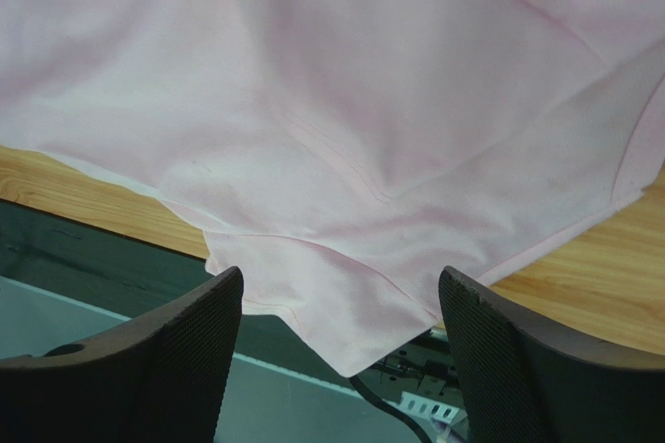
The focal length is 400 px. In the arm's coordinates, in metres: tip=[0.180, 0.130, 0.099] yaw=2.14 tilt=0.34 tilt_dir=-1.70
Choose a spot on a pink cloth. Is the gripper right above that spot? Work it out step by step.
Pink cloth: pixel (381, 139)
Where the gripper would land: (387, 153)
Error right in the image ≈ -0.004 m
Error up in the image ≈ 0.007 m
Image right, in the arm's axes = (cos(yaw), sin(yaw)) = (cos(2.14), sin(2.14)) = (-0.539, 0.842)
Image up, in the arm's axes = (-sin(yaw), cos(yaw)) = (-0.842, -0.539)
Move = error right * image right + error up * image up = -0.004 * (-0.539, 0.842) + 0.007 * (-0.842, -0.539) = (-0.004, -0.007) m
Goal = tip + move = (0.180, 0.130) + (-0.004, -0.007) = (0.176, 0.123) m
Length of the move = sqrt((-0.004)^2 + (-0.007)^2) = 0.008 m
Lined up (within 0.02 m)? 0.008 < 0.02, so yes
